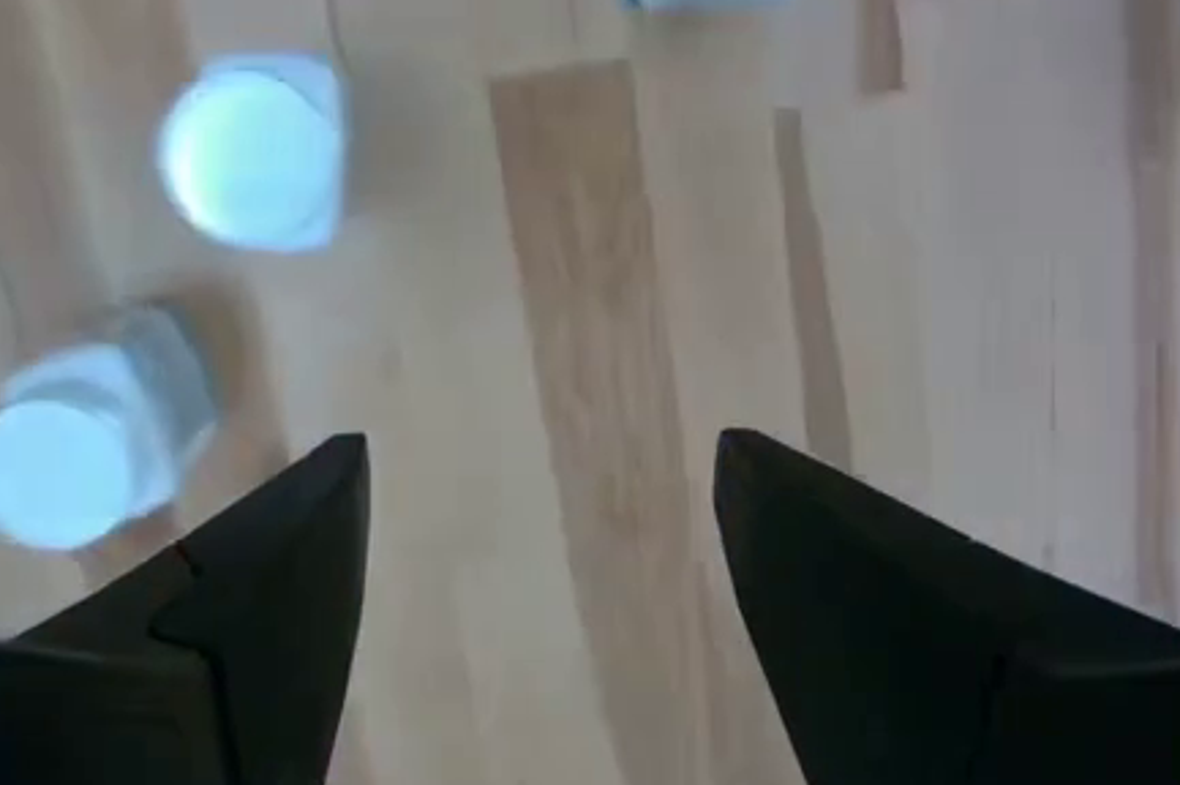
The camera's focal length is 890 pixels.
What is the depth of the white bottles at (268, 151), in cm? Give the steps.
Physical size ≈ 4.1 cm
Edges: (159, 151), (347, 151)
Size in the image = 347 - 159 = 188 px
Depth = focal length × physical size / size in the image = 890 × 4.1 / 188 = 19.4 cm
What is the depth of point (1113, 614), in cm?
6.3
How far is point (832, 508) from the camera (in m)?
0.082
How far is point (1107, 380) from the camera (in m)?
0.303
